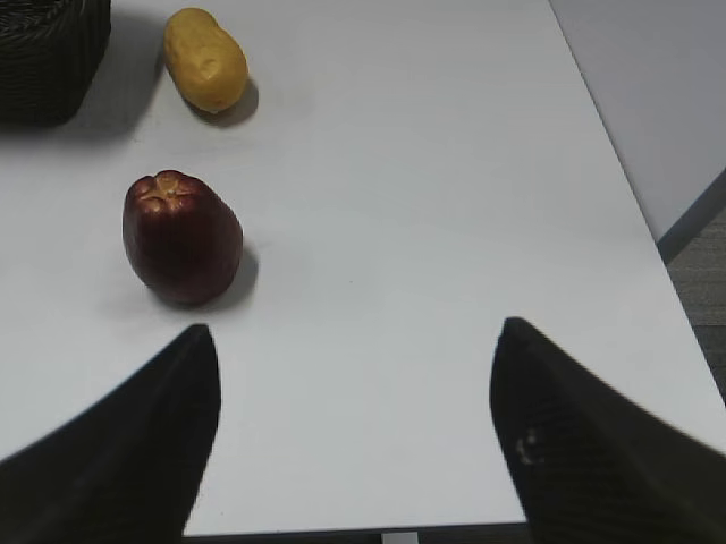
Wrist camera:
Please work out how wide the apple is.
=> 8.5 cm
Is the apple or is the basket the farther one from the camera?
=> the basket
